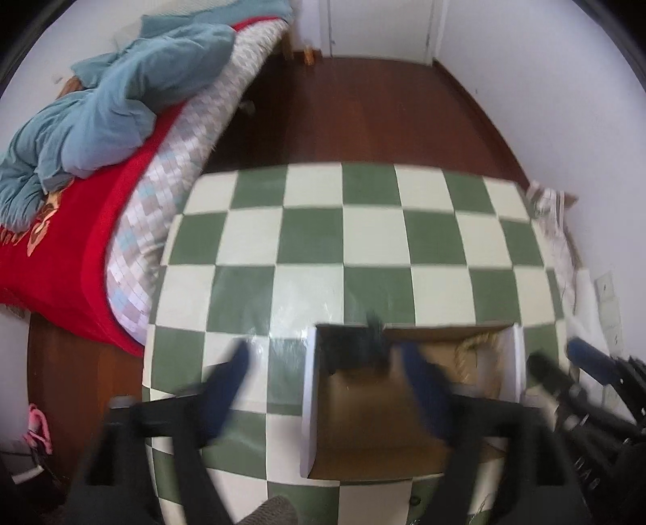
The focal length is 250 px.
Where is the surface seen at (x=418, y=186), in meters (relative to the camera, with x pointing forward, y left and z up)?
(0.312, -0.130, 0.122)

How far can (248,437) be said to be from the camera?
0.675 ft

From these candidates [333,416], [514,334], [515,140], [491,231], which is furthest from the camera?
[515,140]

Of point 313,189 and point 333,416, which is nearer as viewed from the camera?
point 333,416

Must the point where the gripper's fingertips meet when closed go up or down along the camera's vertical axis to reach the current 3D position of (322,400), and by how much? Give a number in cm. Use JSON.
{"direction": "down", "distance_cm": 8.8}

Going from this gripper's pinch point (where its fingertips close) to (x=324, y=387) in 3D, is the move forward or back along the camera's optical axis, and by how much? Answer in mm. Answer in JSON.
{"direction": "forward", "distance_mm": 93}

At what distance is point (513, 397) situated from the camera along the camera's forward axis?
0.484 feet

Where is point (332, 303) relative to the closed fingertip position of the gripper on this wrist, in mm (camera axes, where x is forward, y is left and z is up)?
(127, -8, 4)

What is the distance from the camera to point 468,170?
3.032 ft

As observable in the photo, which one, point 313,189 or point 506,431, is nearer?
point 506,431

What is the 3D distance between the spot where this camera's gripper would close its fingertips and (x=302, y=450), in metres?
0.09

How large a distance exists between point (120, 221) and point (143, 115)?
0.20 m

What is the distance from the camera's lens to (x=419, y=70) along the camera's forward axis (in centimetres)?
136.8

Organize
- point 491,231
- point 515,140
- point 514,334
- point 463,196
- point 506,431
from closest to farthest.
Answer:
point 506,431, point 514,334, point 491,231, point 463,196, point 515,140

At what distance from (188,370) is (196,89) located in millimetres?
587

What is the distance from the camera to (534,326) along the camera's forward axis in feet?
0.76

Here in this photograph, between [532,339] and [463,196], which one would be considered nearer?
[532,339]

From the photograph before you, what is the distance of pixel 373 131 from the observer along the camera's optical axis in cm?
101.7

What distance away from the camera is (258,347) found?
243 millimetres

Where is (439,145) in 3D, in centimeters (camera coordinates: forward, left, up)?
(98.3, -54.7, 61.8)

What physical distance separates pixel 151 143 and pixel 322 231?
1.288 feet

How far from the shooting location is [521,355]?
0.16 metres

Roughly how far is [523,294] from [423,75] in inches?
76.67

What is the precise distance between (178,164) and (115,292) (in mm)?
252

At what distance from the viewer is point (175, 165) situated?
358mm

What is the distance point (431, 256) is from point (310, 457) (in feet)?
0.80

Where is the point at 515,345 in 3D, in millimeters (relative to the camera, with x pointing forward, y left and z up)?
(161, -165, -61)
